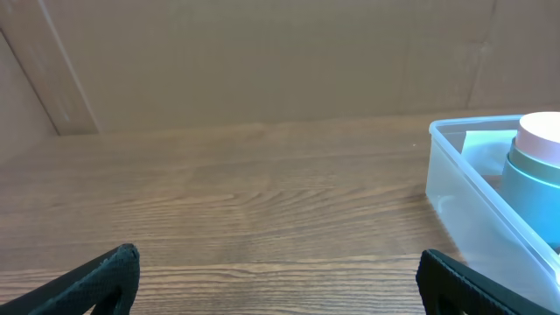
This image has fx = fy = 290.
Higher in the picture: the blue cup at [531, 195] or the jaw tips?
The blue cup at [531, 195].
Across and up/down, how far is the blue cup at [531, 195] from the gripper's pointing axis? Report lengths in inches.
Right by 9.0 inches, then down by 2.8 inches.
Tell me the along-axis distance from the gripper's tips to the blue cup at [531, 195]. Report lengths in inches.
5.7 inches.
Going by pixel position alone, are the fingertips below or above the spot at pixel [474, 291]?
Above.
